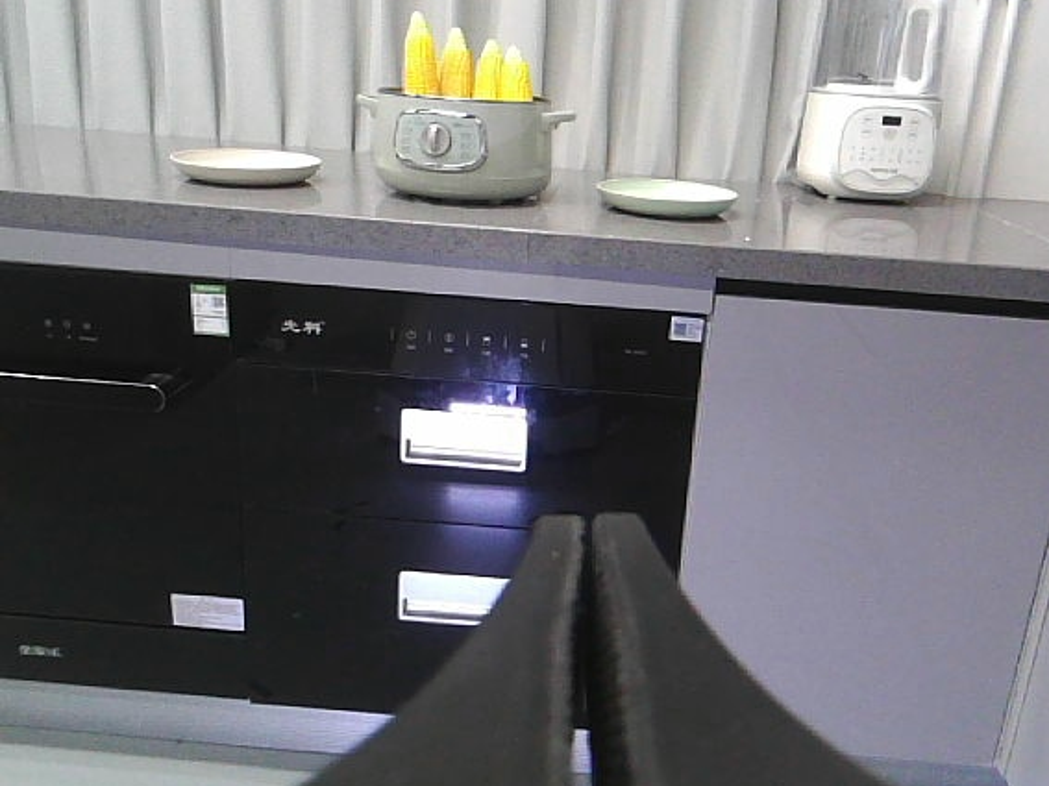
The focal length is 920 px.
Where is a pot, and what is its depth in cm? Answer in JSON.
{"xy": [441, 147], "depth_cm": 117.1}
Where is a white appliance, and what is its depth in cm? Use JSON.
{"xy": [877, 41], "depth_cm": 152.5}
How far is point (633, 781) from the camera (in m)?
0.066
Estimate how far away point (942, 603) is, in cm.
124.4
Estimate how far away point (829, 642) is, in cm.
126.8
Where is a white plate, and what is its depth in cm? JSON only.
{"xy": [622, 196], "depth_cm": 123.5}
